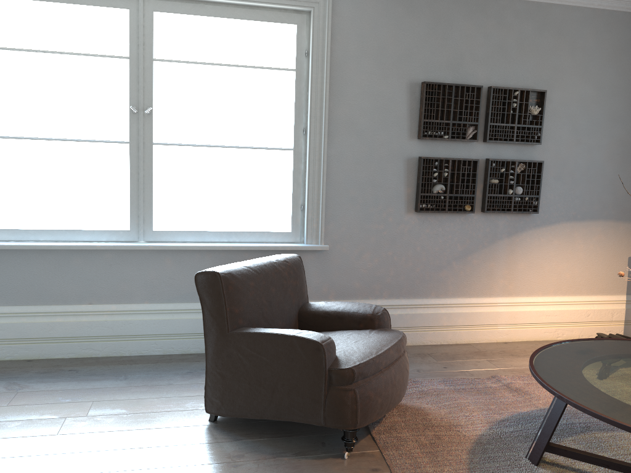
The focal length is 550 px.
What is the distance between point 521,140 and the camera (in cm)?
425

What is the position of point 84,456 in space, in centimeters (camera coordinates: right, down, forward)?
(-102, 99, 242)

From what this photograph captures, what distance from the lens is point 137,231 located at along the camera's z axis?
3765 mm

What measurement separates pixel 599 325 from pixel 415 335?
64.5 inches

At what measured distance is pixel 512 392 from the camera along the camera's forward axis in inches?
128

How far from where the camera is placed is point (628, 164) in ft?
14.7

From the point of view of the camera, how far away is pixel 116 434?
263 centimetres

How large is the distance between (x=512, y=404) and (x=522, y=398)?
0.12 metres

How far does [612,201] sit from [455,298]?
1566 millimetres

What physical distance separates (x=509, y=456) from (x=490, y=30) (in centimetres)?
304

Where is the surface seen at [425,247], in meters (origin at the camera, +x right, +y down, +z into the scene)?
(0.84, 0.11, 4.19)

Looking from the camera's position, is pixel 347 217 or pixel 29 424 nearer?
pixel 29 424

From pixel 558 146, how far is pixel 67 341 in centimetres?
392

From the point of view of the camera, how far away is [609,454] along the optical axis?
257 cm

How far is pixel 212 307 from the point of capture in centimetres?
269

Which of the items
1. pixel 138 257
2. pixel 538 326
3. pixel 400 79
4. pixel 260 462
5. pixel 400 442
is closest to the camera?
pixel 260 462

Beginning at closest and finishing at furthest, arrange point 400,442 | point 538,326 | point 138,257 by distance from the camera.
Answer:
point 400,442 < point 138,257 < point 538,326

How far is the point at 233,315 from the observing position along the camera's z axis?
269cm

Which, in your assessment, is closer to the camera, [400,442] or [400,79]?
[400,442]

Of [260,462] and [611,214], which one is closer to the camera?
[260,462]

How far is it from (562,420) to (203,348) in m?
2.32

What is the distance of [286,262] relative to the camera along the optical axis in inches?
125

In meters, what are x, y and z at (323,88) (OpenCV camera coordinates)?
(0.06, -1.02, 3.87)
